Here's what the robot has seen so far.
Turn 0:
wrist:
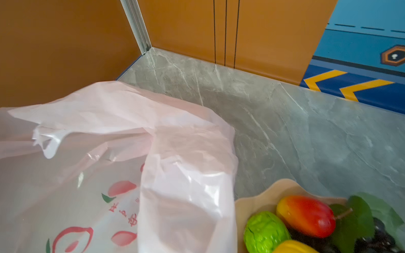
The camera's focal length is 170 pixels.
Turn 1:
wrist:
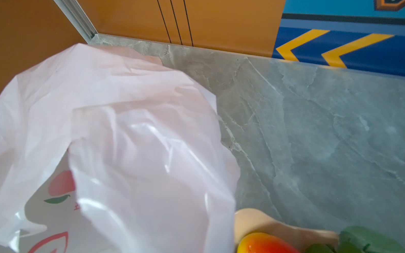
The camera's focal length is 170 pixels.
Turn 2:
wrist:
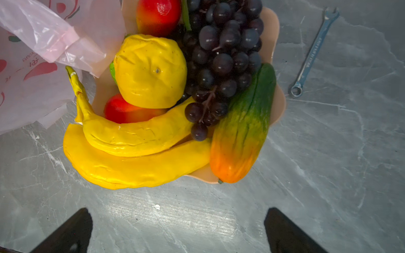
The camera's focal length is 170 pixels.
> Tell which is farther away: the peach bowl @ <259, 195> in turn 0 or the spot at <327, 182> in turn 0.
the spot at <327, 182> in turn 0
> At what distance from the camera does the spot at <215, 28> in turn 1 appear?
around 40.2 centimeters
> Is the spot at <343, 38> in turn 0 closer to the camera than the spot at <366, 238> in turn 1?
nope
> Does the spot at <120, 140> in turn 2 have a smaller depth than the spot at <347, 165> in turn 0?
yep
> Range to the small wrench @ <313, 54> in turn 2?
around 26.0 centimeters
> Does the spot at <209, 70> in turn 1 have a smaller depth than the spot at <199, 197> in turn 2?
nope
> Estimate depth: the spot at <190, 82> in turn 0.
around 57.0 centimeters
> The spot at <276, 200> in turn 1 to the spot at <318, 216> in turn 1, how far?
around 5.1 centimeters
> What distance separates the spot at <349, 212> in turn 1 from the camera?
around 25.8 centimeters
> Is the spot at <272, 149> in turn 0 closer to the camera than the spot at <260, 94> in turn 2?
nope
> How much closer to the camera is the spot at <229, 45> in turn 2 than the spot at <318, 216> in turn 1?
10.4 centimeters
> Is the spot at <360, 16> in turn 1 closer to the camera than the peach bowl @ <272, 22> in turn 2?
nope
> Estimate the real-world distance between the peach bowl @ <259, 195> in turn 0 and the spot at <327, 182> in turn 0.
around 15.8 centimeters
